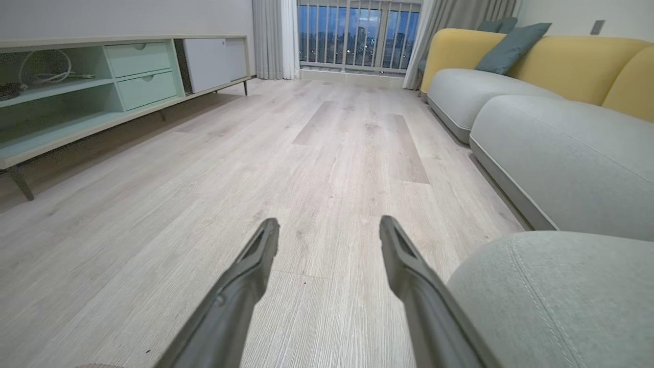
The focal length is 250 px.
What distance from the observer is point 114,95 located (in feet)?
3.953

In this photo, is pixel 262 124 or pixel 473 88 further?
pixel 262 124

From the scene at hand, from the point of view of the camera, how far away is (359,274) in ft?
2.310

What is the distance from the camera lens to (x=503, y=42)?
220.1cm

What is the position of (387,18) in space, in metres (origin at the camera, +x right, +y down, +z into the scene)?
(0.835, -2.314, 3.492)

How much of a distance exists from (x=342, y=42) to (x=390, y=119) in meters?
2.210

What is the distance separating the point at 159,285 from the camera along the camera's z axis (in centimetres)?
64.1

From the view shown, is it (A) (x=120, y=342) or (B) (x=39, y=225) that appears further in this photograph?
(B) (x=39, y=225)

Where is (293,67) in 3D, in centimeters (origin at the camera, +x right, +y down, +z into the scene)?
(-46.4, -164.9, 354.2)

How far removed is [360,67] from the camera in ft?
12.464

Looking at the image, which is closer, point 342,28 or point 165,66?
point 165,66

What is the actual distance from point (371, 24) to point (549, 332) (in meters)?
4.107

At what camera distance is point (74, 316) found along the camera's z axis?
1.824ft

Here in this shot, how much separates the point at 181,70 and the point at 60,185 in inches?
37.55

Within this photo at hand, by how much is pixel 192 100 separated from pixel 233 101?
1.184 ft

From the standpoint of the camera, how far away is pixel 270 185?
3.587ft

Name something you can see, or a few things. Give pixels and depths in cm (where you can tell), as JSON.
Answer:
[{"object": "window", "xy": [358, 32]}, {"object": "low mint-green cabinet", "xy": [101, 87], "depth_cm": 119.4}, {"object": "sofa", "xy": [577, 67], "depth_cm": 144.7}, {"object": "blue-grey pillow", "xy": [510, 43], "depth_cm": 208.7}, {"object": "light wall", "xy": [101, 18], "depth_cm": 138.5}]

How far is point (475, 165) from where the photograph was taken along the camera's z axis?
1.377m
